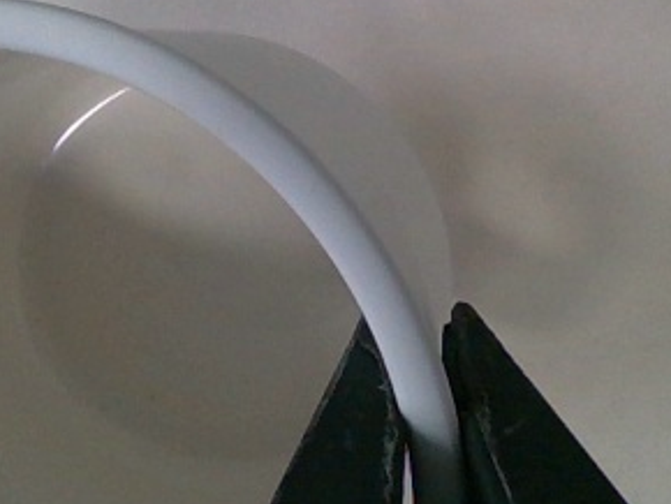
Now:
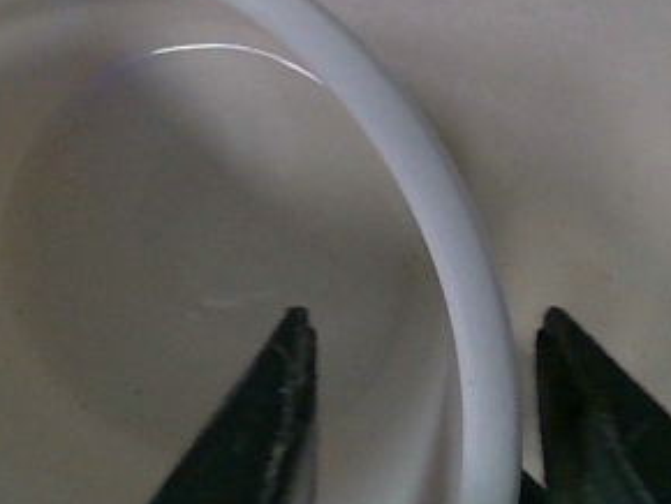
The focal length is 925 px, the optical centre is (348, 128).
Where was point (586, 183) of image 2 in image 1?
[547, 55]
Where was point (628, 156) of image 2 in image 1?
[571, 20]
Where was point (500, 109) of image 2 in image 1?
[458, 23]
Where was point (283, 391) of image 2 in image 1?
on the gripper
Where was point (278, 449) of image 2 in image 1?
on the gripper
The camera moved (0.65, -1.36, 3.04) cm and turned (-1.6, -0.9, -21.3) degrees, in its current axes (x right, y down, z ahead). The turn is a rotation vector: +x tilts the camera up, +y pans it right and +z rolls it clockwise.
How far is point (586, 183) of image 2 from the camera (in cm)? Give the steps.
Match in image 1: (547, 55)
Lens distortion: small
With the camera's turn undone = (547, 55) rotated by (1.6, 0.9, 21.3) degrees = (580, 110)
Parallax in y = 110 - 183 = -73 px
Pixels from centre = 110 - 128 = -18 px
Depth = (focal length * move down - pixels from centre * move ahead) / parallax = (925 * (-1.36) - (-18) * 3.04) / (-73) = (-1258 - (-54.72)) / (-73) = -1203.28 / (-73) = 16.5 cm
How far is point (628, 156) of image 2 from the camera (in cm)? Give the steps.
Match in image 1: (571, 20)
Lens distortion: small
With the camera's turn undone = (571, 20) rotated by (1.6, 0.9, 21.3) degrees = (616, 86)
Parallax in y = 86 - 156 = -70 px
Pixels from centre = 86 - 128 = -42 px
Depth = (focal length * move down - pixels from centre * move ahead) / parallax = (925 * (-1.36) - (-42) * 3.04) / (-70) = (-1258 - (-127.68)) / (-70) = -1130.32 / (-70) = 16.1 cm
